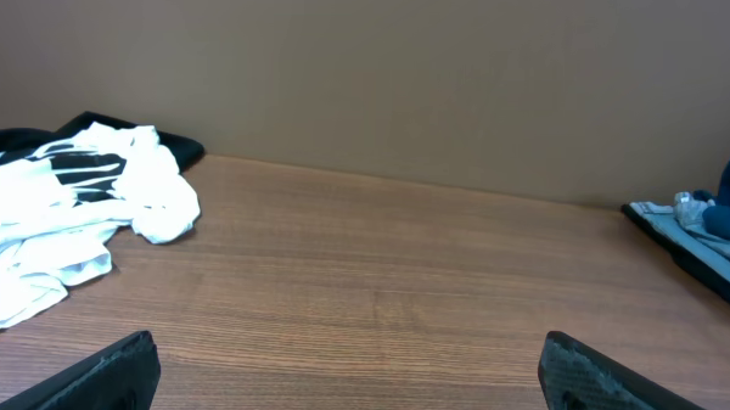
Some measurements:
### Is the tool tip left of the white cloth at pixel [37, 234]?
no

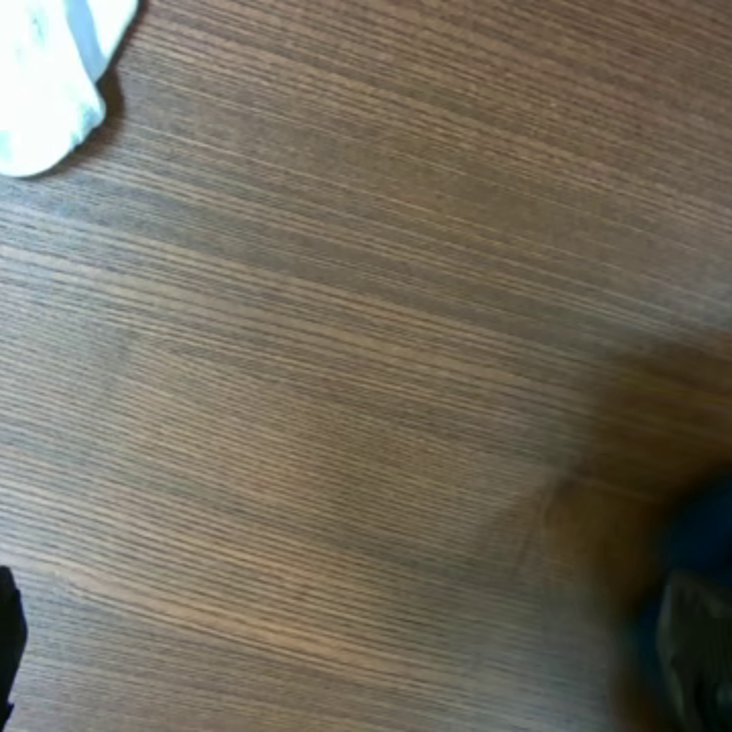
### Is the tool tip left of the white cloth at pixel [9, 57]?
no

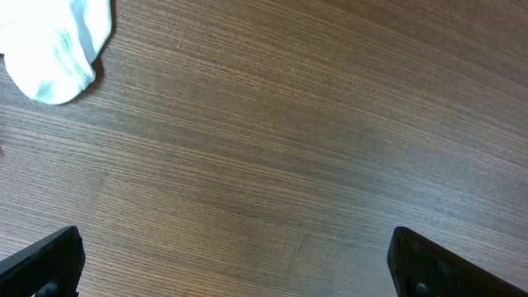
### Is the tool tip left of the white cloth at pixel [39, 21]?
no

